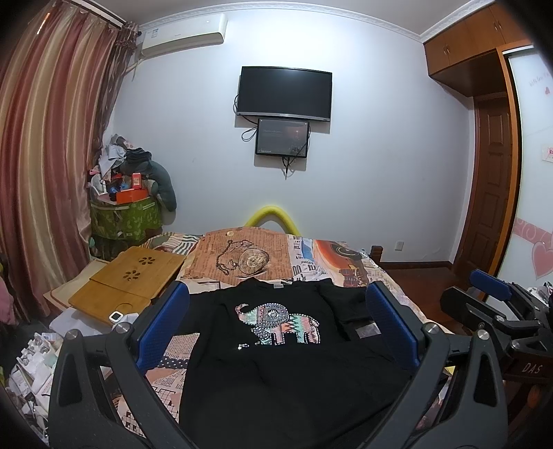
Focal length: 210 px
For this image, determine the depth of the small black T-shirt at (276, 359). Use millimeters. 329 millimeters
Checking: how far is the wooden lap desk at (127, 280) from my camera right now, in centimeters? 63.9 centimeters
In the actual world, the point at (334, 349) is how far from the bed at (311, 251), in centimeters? 58.4 centimeters
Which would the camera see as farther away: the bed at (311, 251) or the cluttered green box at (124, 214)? The cluttered green box
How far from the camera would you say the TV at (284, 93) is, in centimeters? 139.3 centimeters
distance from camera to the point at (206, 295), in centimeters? 55.5 centimeters
